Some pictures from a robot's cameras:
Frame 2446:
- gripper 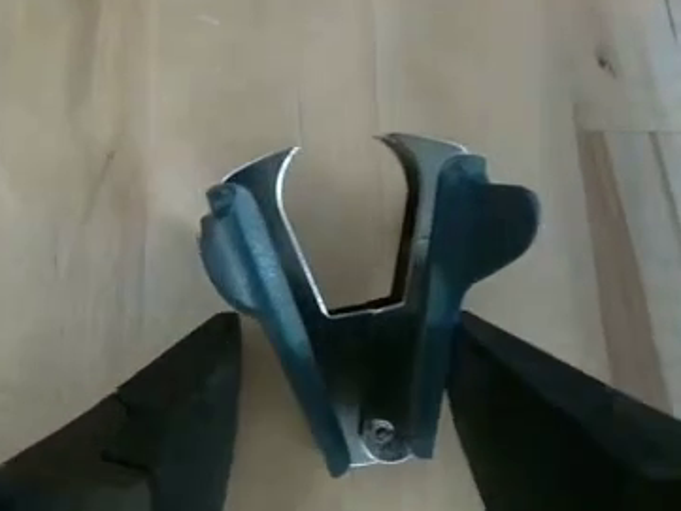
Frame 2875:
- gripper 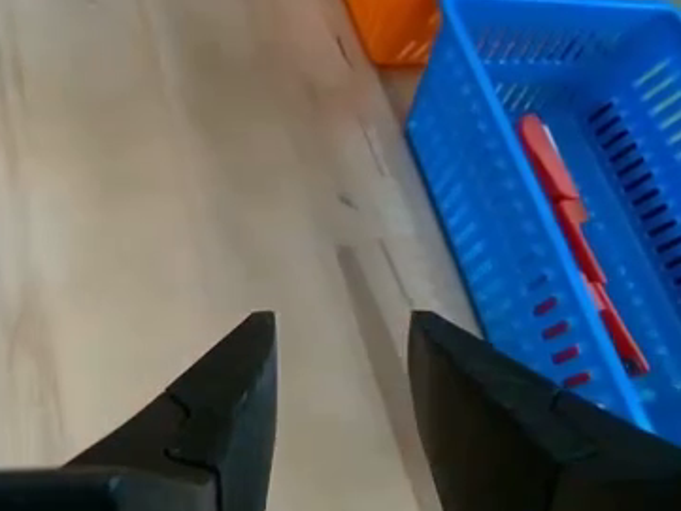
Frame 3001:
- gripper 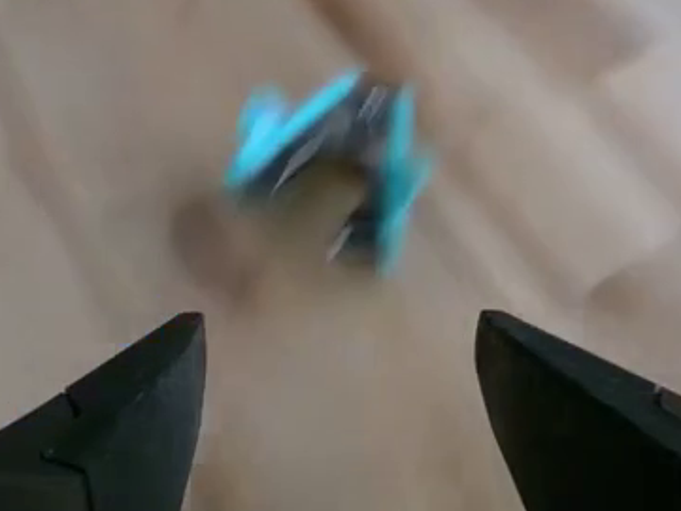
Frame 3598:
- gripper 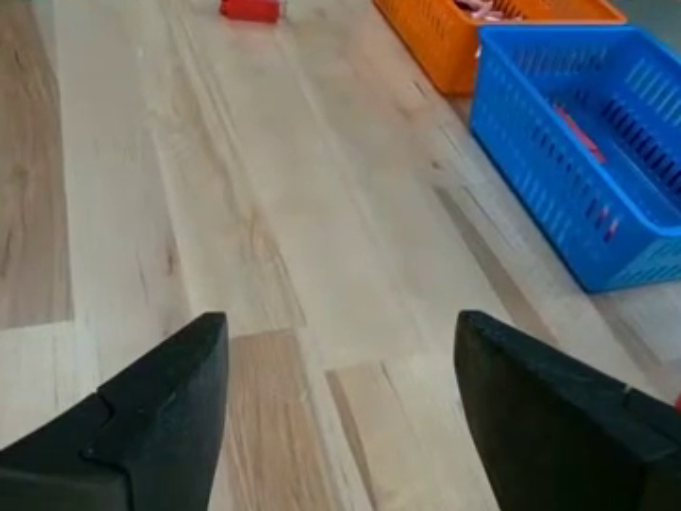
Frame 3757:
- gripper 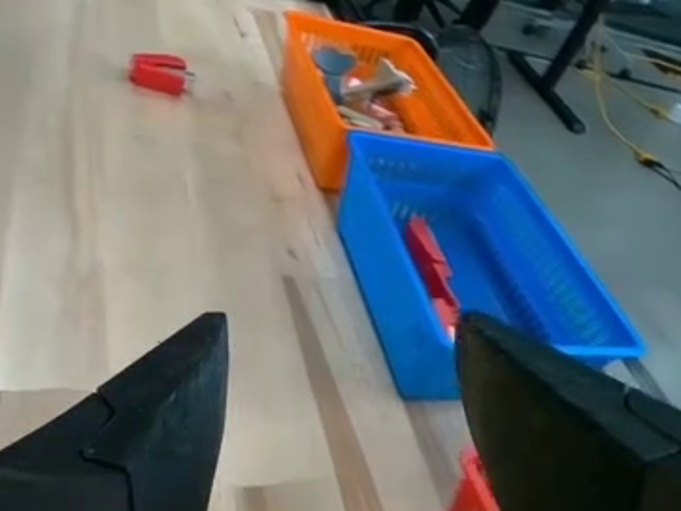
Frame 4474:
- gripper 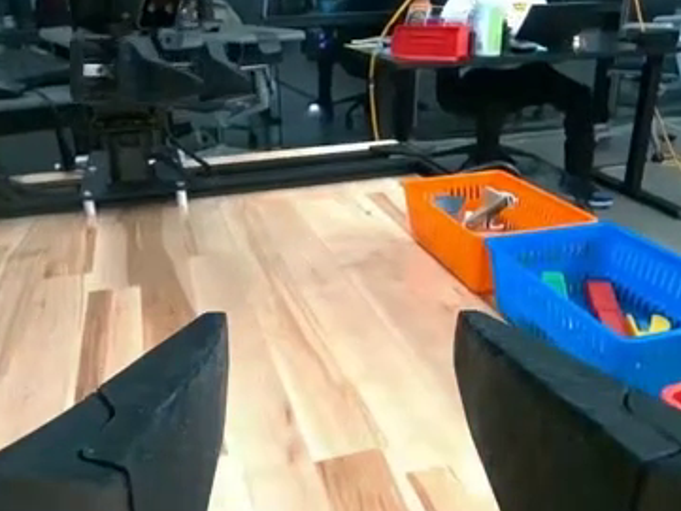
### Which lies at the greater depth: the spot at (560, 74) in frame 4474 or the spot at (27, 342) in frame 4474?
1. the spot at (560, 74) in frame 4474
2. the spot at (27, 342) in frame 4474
1. the spot at (560, 74) in frame 4474

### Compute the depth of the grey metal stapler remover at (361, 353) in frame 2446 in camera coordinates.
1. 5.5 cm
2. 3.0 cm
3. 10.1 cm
3. 10.1 cm

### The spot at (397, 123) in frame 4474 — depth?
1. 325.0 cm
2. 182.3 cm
1. 325.0 cm

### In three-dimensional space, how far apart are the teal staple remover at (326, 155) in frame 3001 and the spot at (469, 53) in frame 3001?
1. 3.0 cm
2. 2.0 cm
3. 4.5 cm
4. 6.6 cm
4. 6.6 cm

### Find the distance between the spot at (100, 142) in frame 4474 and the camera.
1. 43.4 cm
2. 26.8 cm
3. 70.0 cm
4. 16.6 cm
3. 70.0 cm

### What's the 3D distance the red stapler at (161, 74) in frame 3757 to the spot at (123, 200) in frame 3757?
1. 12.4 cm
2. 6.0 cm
1. 12.4 cm

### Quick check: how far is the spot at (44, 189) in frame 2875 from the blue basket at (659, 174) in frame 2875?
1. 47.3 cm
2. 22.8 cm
2. 22.8 cm

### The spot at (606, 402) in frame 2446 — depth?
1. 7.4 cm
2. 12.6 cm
1. 7.4 cm

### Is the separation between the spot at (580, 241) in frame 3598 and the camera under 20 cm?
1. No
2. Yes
1. No

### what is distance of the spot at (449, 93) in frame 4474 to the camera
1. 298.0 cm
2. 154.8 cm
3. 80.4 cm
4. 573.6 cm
1. 298.0 cm

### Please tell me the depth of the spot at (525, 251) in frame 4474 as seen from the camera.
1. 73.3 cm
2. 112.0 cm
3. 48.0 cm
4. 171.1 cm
3. 48.0 cm

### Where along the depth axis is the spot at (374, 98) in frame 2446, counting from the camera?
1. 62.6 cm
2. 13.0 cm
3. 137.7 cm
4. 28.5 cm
2. 13.0 cm

